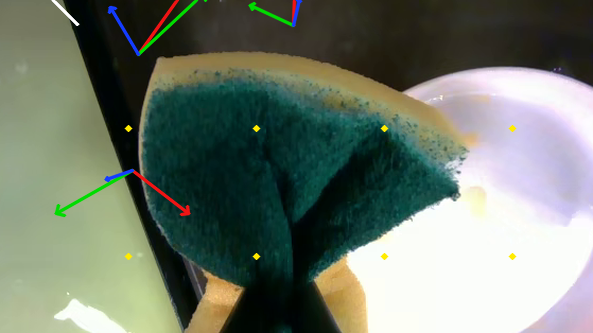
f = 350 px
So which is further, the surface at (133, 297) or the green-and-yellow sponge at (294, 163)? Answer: The surface at (133, 297)
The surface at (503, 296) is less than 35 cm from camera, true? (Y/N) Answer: Y
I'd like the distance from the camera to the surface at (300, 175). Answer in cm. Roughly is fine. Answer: Approx. 8 cm
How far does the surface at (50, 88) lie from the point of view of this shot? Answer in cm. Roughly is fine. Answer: Approx. 18 cm
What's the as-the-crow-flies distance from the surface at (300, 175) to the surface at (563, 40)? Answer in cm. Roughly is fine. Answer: Approx. 17 cm
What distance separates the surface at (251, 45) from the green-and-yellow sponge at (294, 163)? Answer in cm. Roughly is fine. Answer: Approx. 12 cm
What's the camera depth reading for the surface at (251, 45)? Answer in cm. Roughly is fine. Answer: Approx. 17 cm
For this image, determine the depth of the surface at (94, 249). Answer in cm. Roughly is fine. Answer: Approx. 20 cm
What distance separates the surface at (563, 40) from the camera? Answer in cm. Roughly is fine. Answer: Approx. 17 cm
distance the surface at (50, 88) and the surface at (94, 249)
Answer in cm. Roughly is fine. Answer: Approx. 9 cm
